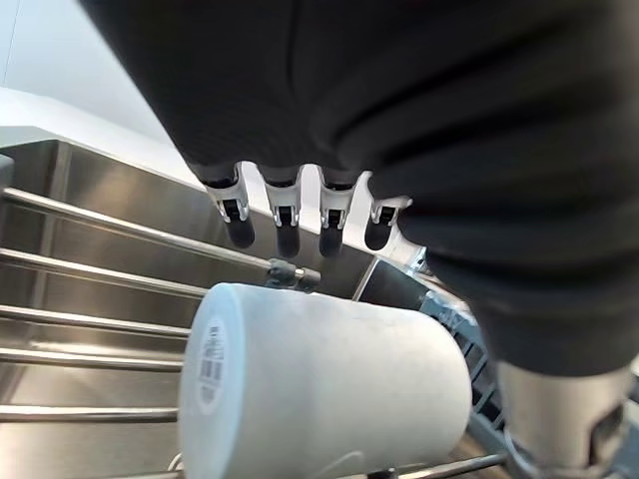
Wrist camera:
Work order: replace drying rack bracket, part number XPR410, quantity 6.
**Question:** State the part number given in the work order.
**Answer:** The part number is XPR410.

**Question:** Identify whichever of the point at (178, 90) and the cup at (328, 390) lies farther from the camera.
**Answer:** cup at (328, 390)

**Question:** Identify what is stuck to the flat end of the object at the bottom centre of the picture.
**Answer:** It is a round, whitish sticker with a barcode on it.

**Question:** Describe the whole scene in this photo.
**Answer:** A black robotic hand with silvery joints and dark fingertips reaches in from the top and right of the view. Below it, a pale cylindrical object with a barcode sticker lies on its side on metal bars over a stainless steel basin. A greyish slatted rack or basket is partly visible on the right.

